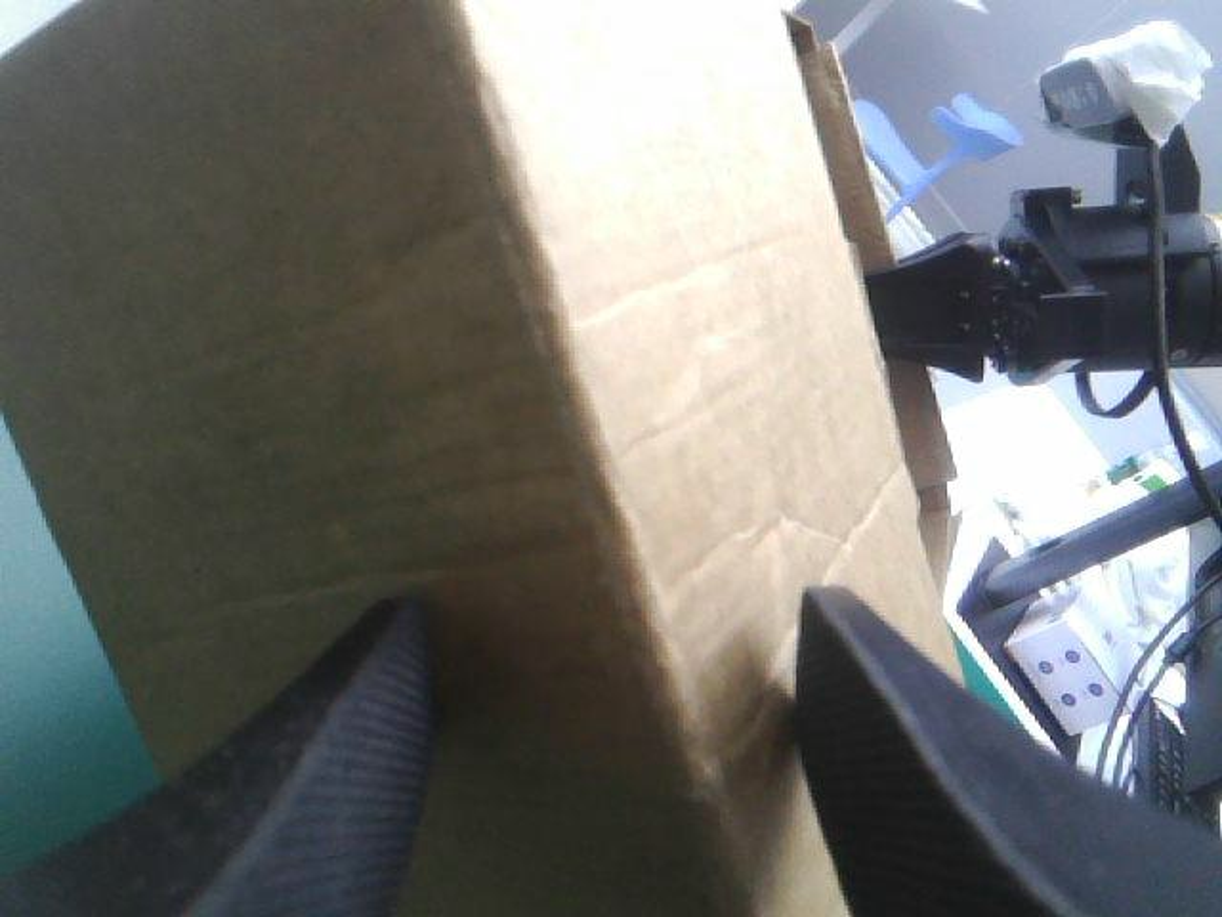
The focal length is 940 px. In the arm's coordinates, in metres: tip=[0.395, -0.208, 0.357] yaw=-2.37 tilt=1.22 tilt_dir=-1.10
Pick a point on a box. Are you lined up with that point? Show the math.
Box: pixel (575, 383)
Where the gripper would land, going straight down: (615, 659)
Gap right in the picture ≈ -0.027 m
Gap up in the picture ≈ 0.011 m
Picture right, in the arm's axes = (cos(yaw), sin(yaw)) = (cos(-2.37), sin(-2.37)) = (-0.717, -0.697)
Picture up, in the arm's axes = (-sin(yaw), cos(yaw)) = (0.697, -0.717)
Move = gap right × picture right + gap up × picture up = -0.027 × (-0.717, -0.697) + 0.011 × (0.697, -0.717) = (0.027, 0.011) m
Target = tip + move = (0.395, -0.208) + (0.027, 0.011) = (0.422, -0.197) m
Distance to move = √(0.027² + 0.011²) = 0.029 m
Lined up (within 0.02 m)? 0.029 ≥ 0.02, so no
